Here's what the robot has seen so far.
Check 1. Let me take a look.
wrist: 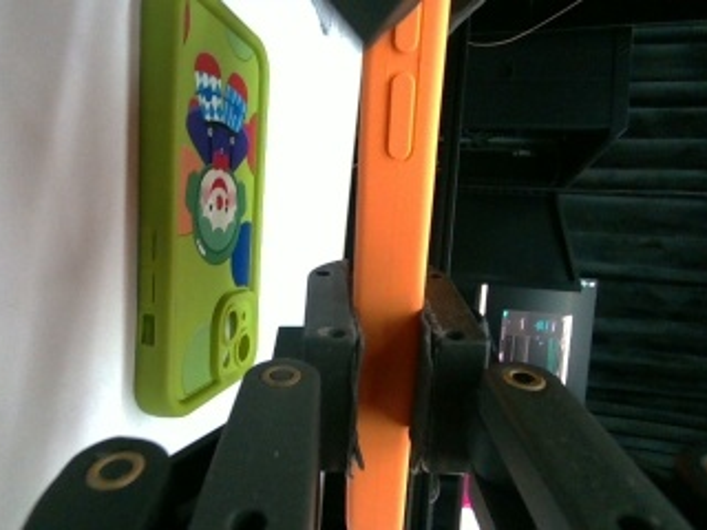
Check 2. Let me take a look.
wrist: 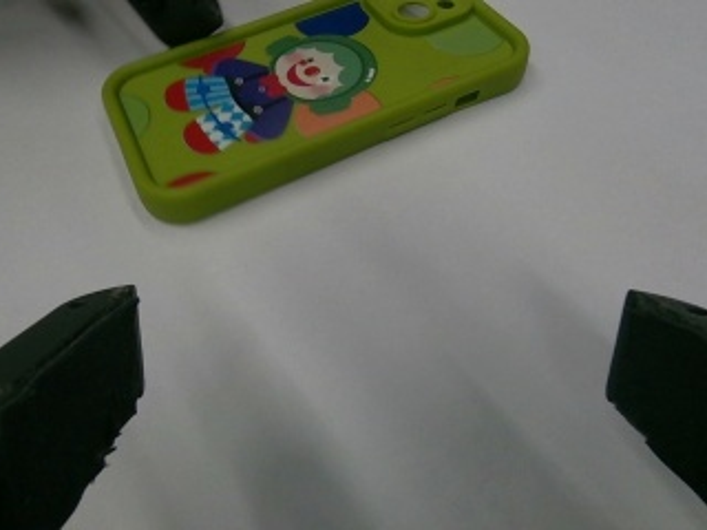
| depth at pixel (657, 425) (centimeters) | 7.9 |
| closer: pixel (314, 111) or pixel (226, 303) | pixel (226, 303) |
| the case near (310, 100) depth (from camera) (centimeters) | 17.2 |
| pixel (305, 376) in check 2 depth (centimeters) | 12.8 |
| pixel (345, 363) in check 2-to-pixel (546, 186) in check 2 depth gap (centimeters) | 3.1 |
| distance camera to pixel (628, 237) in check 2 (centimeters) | 15.1 |
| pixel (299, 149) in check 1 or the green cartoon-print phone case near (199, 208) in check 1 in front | green cartoon-print phone case near (199, 208) in check 1 |
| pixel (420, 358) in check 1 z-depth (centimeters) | 8.4 |
